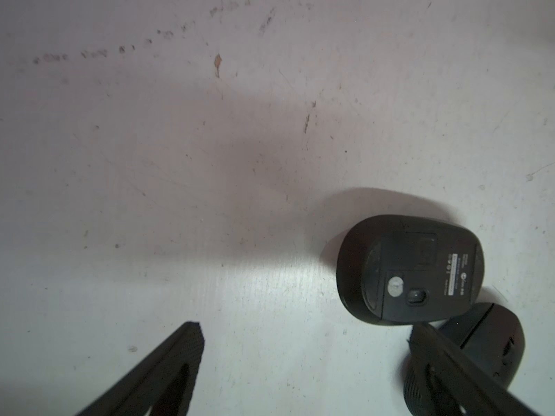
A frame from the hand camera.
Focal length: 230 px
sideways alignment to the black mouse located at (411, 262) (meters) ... right 0.06
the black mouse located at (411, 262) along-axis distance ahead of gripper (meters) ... 0.04
